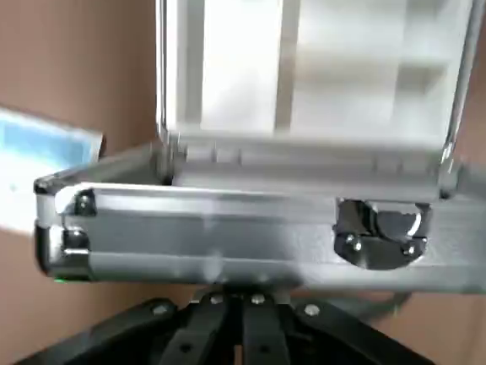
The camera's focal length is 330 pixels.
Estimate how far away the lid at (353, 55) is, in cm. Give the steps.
Physical size ≈ 24.0 cm
Edge pixels: (159, 55), (461, 55)
Apparent size = 461 - 159 = 302 px
Depth = focal length · physical size / apparent size = 330 · 24.0 / 302 = 26.2 cm
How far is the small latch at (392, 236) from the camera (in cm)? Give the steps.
Physical size ≈ 2.9 cm
Edge pixels: (335, 233), (426, 238)
Apparent size = √((426 - 335)² + (238 - 233)²) = 91 px
Depth = focal length · physical size / apparent size = 330 · 2.9 / 91 = 10.5 cm
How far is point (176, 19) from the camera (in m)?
0.251
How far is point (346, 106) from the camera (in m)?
0.278
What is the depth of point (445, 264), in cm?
10.5
